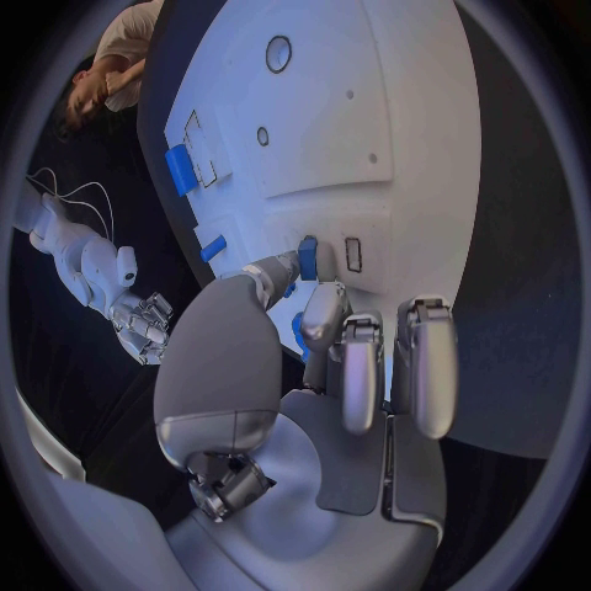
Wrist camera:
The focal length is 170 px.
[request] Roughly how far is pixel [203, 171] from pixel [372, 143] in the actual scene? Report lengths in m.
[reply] About 0.174 metres apart.
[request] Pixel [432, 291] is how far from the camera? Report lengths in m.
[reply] It's 0.102 metres away.
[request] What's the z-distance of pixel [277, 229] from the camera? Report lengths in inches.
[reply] The camera is 6.3 inches from pixel [277, 229].
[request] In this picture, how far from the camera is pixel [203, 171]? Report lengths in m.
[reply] 0.154 metres, roughly.
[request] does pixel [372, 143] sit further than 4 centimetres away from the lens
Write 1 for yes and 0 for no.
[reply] 1
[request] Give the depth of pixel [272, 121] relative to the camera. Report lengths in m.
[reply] I'd estimate 0.098 metres.
